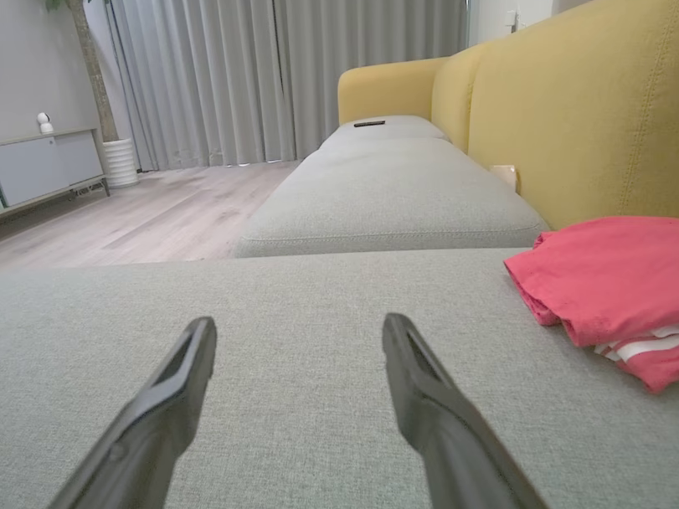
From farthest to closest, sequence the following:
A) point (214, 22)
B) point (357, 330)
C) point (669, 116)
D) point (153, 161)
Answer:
1. point (153, 161)
2. point (214, 22)
3. point (669, 116)
4. point (357, 330)

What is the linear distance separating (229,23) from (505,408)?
407.7 cm

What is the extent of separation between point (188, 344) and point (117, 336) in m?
0.290

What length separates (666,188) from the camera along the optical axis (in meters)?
0.576

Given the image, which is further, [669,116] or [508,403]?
[669,116]

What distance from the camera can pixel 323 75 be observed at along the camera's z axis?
370.0 centimetres

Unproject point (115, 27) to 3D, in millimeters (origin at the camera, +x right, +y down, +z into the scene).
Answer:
(-2018, -2061, 3672)

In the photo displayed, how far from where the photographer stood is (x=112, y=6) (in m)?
3.616

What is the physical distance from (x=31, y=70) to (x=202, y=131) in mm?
1463

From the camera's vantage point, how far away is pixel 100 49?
11.829 ft

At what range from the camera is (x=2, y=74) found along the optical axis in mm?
2509

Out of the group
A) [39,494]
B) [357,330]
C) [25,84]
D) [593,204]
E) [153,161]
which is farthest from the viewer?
[153,161]

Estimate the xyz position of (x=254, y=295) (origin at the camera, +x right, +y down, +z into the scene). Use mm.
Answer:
(-81, 39, 386)

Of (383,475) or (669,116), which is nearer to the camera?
(383,475)

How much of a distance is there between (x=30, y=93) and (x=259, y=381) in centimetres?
346.8

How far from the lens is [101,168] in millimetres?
2964

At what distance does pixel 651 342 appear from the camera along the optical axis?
26.1 centimetres

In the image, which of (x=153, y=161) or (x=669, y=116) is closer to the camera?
(x=669, y=116)

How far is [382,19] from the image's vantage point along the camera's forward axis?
352.2cm

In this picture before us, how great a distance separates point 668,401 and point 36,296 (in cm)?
56.8

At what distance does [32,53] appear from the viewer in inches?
108.74

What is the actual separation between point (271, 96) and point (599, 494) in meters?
3.972

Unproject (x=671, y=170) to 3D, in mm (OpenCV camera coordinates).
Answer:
(418, -105, 568)
